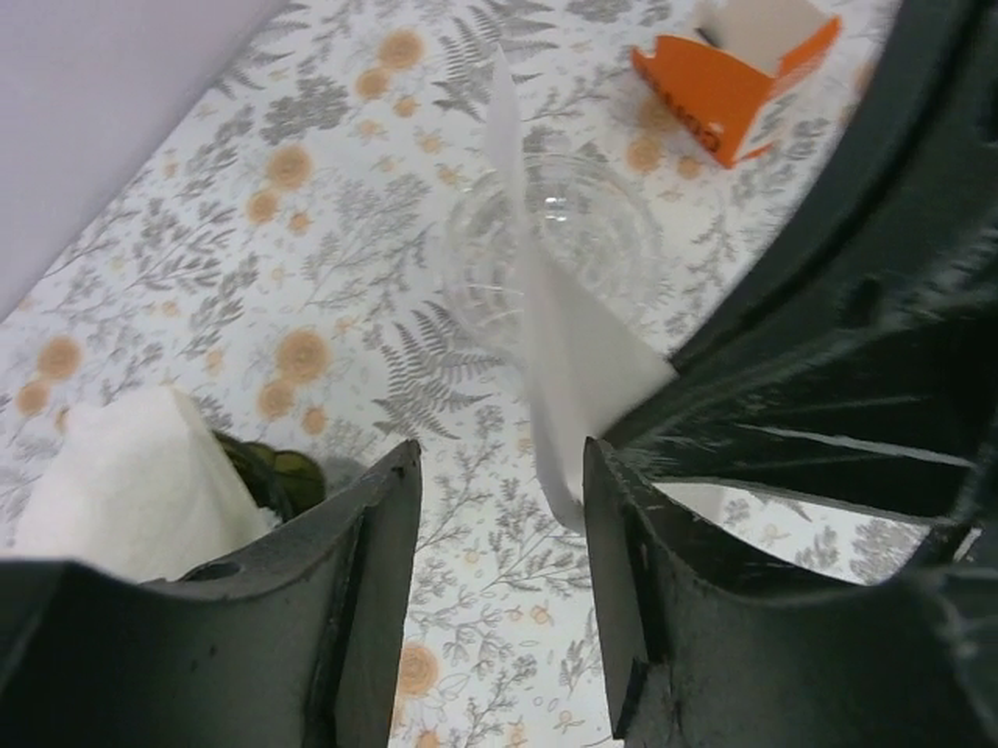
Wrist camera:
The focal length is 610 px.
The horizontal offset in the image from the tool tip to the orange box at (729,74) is 5.9 inches to the right.
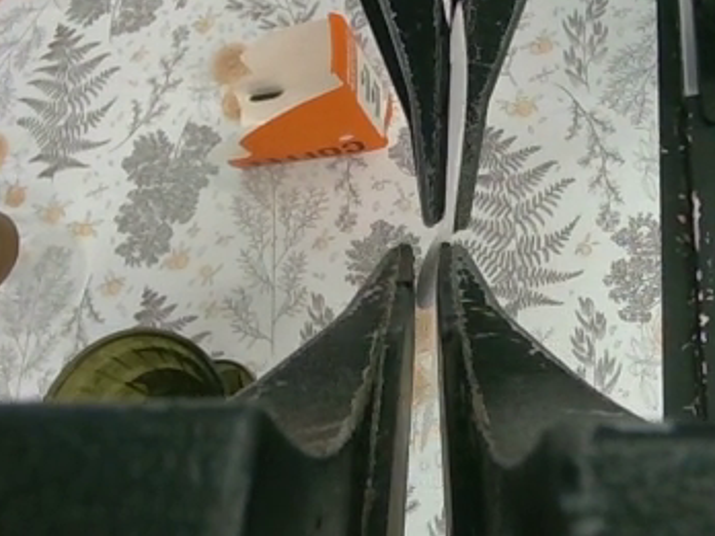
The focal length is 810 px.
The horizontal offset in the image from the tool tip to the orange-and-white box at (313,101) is 3.1 inches to the left.
